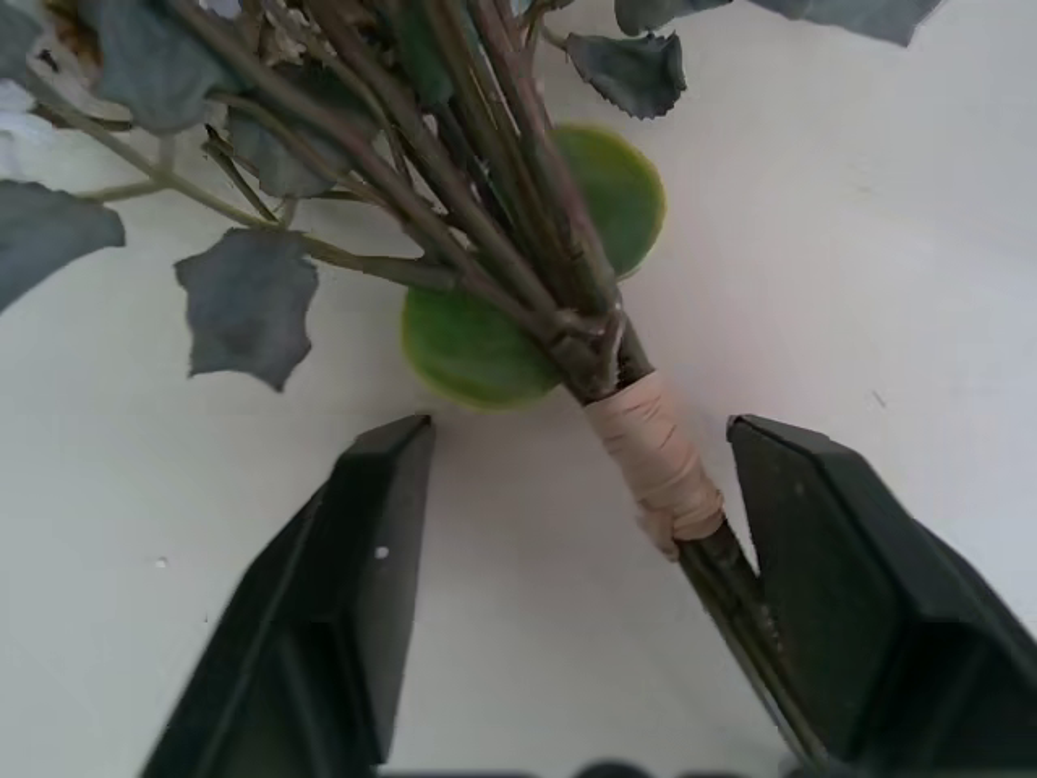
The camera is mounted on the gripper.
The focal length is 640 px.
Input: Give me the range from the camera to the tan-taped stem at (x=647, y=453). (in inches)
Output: I'd say 3.7 in.
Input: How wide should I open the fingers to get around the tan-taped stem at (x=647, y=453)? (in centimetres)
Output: Roughly 1.2 cm.
